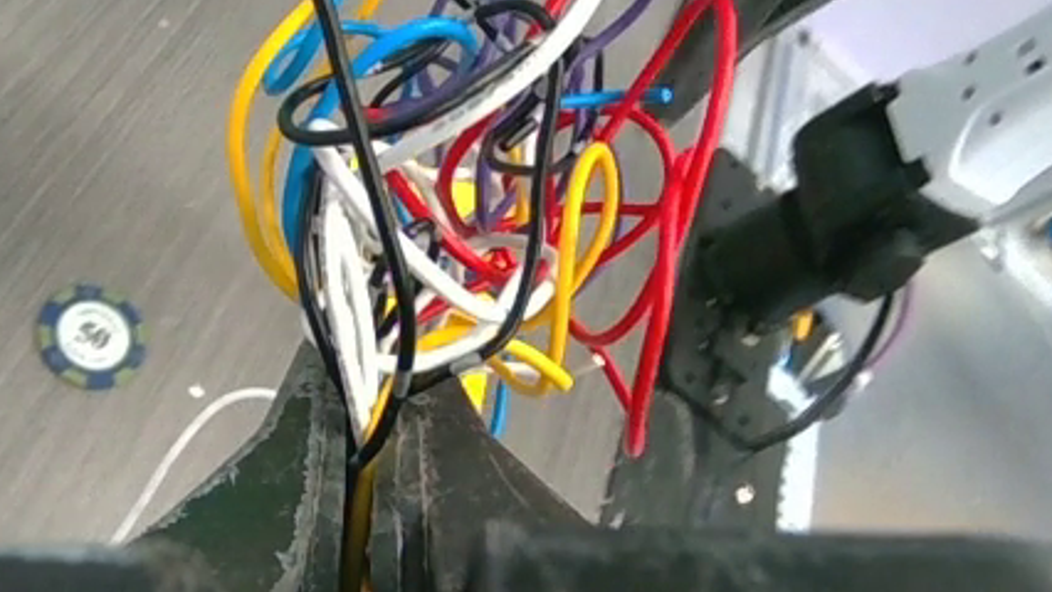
<question>Would a gripper entering from the left border of the photo reach the poker chip @ [87, 331] sooner than one entering from the right border?</question>
<answer>Yes</answer>
<question>For someone standing behind the camera and looking the same way, is the poker chip @ [87, 331] to their left or right?</question>
<answer>Left</answer>
